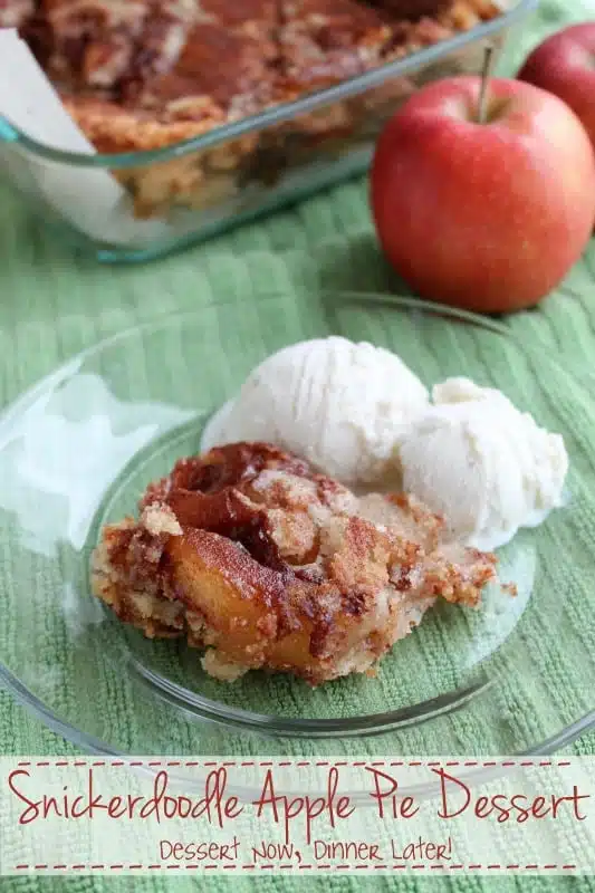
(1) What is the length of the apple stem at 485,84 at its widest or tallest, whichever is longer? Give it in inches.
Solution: about 1.0 inches
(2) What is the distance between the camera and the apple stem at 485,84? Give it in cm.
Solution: about 52.8 centimetres
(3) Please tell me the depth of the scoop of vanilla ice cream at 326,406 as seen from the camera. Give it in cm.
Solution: about 45.3 centimetres
